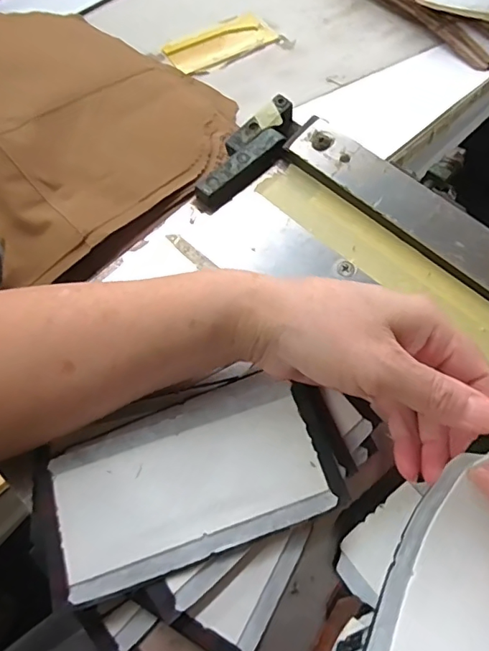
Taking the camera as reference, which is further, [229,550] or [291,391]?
[291,391]

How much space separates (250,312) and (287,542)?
0.124 m

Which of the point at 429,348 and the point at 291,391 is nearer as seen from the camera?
the point at 429,348

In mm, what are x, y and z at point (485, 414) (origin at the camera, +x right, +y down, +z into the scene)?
(107, 39, 225)

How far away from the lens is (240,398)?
10.99 inches

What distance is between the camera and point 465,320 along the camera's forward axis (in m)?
0.328

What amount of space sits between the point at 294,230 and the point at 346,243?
0.124 ft

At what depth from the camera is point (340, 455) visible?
0.884 feet

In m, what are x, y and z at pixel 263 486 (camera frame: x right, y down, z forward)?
(0.009, 0.082, 0.261)

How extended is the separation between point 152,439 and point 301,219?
187mm

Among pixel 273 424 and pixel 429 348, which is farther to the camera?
pixel 273 424

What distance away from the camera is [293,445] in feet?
0.877

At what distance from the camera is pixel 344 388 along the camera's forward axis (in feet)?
0.742

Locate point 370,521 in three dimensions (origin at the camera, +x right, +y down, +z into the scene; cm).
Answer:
(6.6, 10.3, 27.1)

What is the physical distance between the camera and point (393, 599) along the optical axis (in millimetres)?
244

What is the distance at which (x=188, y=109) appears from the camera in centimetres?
51.7

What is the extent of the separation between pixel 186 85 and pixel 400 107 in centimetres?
24.9

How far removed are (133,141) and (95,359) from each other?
0.315 metres

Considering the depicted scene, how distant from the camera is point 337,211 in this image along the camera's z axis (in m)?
0.353

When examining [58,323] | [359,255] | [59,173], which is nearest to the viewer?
[58,323]

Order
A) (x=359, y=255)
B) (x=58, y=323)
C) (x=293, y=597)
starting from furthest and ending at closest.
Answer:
(x=359, y=255)
(x=293, y=597)
(x=58, y=323)

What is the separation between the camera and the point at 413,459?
0.857 ft

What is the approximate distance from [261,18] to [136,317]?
57.3 cm
